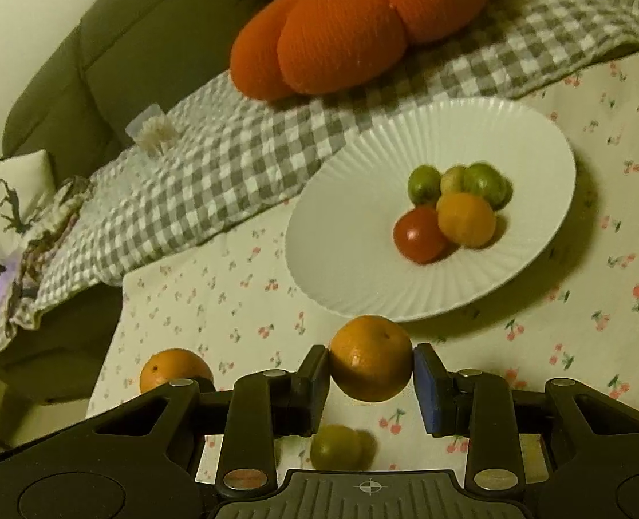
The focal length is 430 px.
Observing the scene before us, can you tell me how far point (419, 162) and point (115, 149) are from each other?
1.01m

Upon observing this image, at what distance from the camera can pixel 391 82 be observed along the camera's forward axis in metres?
0.39

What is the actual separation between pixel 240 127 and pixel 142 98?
2.094 feet

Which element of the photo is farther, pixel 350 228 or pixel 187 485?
pixel 350 228

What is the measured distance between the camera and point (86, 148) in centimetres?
105.4

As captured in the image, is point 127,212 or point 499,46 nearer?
point 499,46

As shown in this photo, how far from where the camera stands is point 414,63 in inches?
15.11

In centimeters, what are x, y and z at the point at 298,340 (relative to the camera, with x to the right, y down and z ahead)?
(-1.6, 5.8, 30.5)

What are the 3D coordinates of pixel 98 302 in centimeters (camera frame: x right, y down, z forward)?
(-36.4, 7.0, 63.3)

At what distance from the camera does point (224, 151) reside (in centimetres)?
47.3

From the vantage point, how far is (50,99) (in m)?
1.03

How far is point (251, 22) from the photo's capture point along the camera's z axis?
451 mm

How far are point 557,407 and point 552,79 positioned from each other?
328 millimetres

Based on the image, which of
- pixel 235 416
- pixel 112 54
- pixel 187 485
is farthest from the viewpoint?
pixel 112 54

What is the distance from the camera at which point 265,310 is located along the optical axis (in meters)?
0.35

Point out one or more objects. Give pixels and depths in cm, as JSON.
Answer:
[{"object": "small orange fruit", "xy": [465, 218], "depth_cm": 23.4}, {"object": "red tomato", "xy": [420, 233], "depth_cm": 26.2}, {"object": "plate", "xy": [347, 199], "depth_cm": 33.5}]

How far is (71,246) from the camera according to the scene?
680mm

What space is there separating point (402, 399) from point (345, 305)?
0.06 meters
